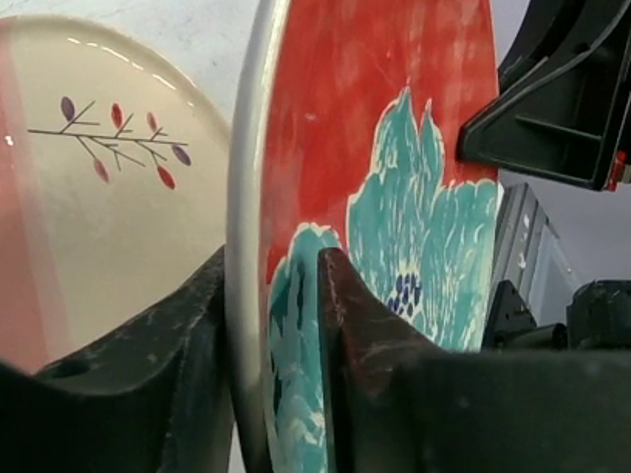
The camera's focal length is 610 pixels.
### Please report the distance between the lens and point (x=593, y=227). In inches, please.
The depth is 31.4 inches.

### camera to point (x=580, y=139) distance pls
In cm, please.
Maybe 28.8 centimetres.

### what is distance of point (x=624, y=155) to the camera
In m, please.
Looks like 0.295 metres.

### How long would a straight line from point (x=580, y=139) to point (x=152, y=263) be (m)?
I'd say 0.216 metres.

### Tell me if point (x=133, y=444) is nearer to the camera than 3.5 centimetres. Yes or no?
no

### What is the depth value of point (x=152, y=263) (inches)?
11.9 inches or so.

